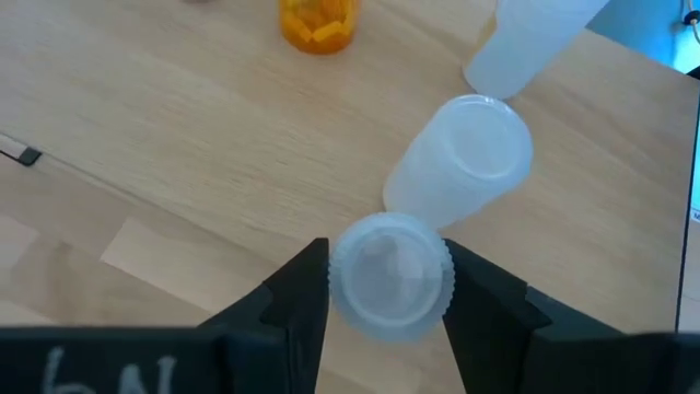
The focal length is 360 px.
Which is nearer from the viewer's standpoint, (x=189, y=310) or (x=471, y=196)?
(x=471, y=196)

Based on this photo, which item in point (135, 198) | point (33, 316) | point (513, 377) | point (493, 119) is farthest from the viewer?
point (33, 316)

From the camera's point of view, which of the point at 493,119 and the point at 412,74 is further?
the point at 412,74

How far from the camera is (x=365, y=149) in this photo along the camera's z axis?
163 mm

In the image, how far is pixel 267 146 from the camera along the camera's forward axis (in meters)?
0.157

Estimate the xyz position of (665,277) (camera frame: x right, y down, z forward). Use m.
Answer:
(0.147, 0.039, 0.163)

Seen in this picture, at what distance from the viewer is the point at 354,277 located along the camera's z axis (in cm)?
8.9

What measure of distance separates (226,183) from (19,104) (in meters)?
0.093

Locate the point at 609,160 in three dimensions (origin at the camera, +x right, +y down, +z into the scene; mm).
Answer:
(131, -17, 178)

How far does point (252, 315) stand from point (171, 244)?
25.1 centimetres

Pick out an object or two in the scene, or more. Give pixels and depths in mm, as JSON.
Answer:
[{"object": "translucent medicine bottle", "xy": [388, 273], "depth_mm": 89}, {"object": "orange bottle", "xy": [316, 22], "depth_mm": 167}, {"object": "shelf board", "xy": [164, 130], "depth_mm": 153}]

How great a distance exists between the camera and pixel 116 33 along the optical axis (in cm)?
16.3

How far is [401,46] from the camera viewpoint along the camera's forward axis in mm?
182

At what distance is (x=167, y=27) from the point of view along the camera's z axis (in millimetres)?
168

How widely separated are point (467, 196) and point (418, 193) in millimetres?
20

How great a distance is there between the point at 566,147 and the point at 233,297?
0.243m

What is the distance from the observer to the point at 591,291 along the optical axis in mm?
157

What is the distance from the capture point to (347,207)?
154 mm
